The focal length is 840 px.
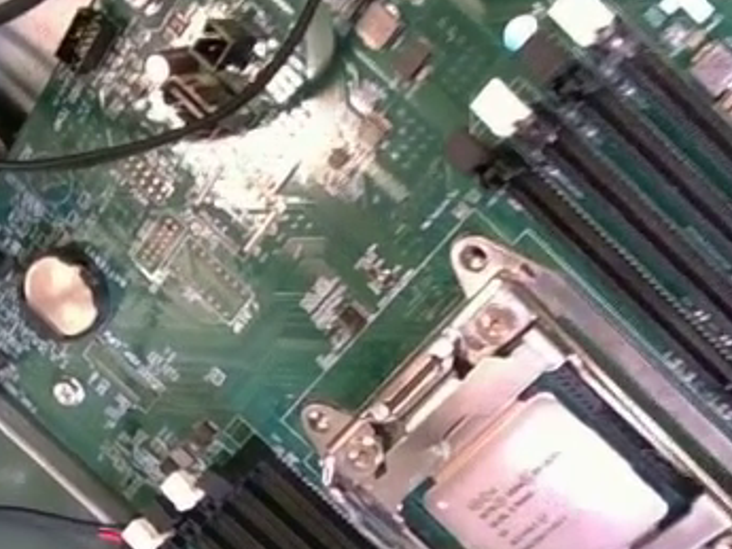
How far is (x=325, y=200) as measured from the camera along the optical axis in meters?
0.185

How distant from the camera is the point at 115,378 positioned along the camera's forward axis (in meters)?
0.218

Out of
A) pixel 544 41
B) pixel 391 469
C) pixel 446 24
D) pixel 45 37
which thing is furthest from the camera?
pixel 45 37

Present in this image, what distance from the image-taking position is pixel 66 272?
0.207m

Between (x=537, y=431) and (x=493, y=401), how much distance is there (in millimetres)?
11

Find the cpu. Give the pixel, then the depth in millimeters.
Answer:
(554, 477), 175 millimeters

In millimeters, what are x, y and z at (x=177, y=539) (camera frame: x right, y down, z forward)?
(-47, 67, 208)

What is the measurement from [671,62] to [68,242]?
0.145 metres

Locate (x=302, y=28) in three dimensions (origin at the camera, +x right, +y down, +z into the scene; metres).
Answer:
(-0.011, -0.045, 0.162)

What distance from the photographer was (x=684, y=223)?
0.514 feet

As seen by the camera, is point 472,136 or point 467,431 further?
point 467,431

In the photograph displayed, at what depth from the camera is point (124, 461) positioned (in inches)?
8.89

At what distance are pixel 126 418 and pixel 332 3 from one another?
118 mm

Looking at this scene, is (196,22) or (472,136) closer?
(472,136)

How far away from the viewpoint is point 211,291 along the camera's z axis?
0.660ft

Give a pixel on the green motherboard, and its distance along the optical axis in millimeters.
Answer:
(285, 202), 188 millimeters

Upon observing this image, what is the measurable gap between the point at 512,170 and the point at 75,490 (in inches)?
5.83

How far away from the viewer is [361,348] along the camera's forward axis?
0.628 feet

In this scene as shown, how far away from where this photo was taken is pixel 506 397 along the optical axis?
0.174m
